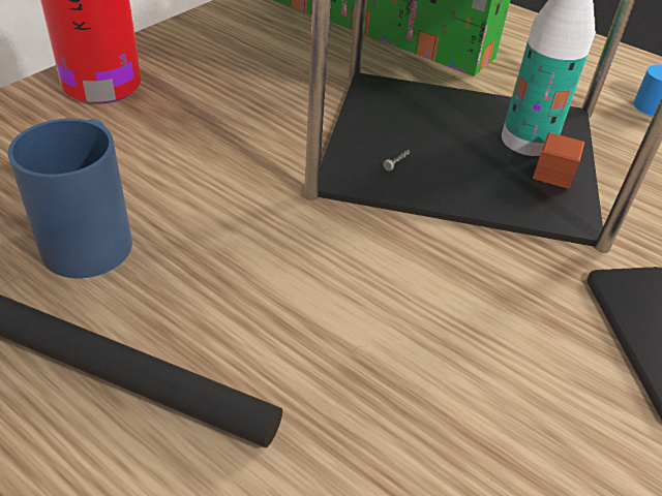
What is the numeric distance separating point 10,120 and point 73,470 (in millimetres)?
382

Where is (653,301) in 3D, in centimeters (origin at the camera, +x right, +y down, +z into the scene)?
(24.0, 4.0, 51.0)

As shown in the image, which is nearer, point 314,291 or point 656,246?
point 314,291

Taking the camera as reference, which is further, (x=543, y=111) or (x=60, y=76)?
(x=60, y=76)

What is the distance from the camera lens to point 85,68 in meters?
0.637

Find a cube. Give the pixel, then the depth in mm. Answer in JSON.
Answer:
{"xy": [559, 160], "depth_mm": 590}

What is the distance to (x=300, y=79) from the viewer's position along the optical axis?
2.389ft

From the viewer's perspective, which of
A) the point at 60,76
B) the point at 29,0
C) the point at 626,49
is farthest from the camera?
the point at 29,0

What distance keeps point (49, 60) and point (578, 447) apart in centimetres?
89.3

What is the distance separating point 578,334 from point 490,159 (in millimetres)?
202

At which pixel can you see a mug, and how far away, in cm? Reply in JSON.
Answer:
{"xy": [76, 200], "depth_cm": 45.5}

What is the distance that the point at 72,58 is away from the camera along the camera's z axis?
2.070 ft

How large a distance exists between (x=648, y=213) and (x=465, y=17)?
28.1cm

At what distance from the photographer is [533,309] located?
0.508 m

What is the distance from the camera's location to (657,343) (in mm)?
480

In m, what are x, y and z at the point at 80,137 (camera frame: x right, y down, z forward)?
(-0.181, -0.080, 0.494)

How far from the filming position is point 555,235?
1.845ft

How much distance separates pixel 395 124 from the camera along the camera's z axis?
664 mm

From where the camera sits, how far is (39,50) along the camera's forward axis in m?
0.973
